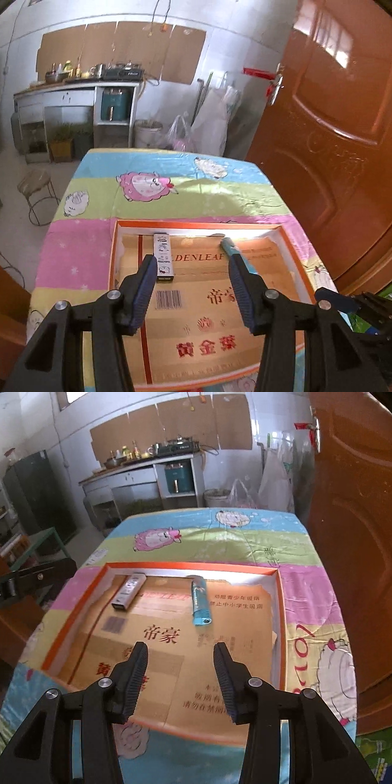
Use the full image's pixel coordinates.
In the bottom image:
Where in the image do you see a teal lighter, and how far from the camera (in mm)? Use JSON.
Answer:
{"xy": [199, 600], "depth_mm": 250}

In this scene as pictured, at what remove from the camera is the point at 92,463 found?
1.694m

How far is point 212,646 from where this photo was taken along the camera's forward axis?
0.695 ft

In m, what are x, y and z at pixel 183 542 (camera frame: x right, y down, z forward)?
(-0.025, -0.098, 0.393)

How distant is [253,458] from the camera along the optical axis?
57.37 inches

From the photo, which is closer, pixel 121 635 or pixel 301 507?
pixel 121 635

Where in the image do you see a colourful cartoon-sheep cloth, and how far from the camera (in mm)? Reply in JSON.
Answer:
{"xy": [245, 536], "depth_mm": 385}

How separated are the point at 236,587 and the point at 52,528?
1569 mm

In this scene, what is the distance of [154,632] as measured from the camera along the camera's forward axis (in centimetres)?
23.2

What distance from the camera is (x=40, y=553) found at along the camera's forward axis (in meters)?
1.850

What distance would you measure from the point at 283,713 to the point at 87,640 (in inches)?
10.37

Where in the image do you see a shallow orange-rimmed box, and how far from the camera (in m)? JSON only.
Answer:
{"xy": [281, 620], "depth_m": 0.204}

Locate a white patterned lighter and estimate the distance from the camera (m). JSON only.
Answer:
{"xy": [128, 591], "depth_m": 0.278}

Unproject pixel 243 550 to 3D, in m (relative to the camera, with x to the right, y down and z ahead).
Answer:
(0.093, -0.074, 0.350)

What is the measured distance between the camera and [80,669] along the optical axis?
0.668 ft

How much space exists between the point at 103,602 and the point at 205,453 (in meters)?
1.836

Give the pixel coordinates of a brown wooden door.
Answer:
(366, 543)

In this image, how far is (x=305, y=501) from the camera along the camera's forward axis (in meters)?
1.118

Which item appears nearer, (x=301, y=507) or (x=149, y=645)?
(x=149, y=645)

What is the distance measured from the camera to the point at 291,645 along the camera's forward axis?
20.4 cm

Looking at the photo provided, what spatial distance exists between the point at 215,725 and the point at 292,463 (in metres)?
1.463

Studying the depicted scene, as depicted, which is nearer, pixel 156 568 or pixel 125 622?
pixel 125 622
